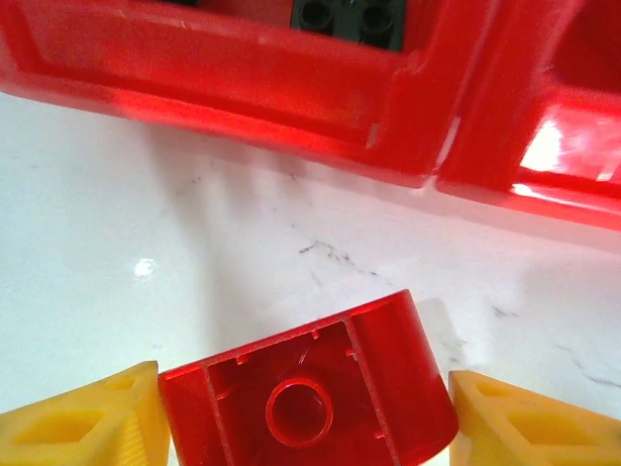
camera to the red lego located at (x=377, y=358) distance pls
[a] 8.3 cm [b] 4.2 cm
[a] 8.3 cm
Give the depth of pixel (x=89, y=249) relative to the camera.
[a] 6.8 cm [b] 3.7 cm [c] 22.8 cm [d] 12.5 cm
[d] 12.5 cm
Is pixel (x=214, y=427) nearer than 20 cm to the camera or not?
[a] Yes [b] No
[a] Yes
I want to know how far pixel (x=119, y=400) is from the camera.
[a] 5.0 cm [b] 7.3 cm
[b] 7.3 cm
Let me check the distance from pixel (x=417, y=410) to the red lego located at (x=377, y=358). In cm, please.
1.3 cm
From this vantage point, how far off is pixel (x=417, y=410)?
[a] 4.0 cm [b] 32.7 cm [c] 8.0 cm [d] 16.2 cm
[c] 8.0 cm
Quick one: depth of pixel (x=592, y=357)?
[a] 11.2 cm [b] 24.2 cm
[a] 11.2 cm
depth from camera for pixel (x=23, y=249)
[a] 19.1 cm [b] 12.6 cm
[b] 12.6 cm
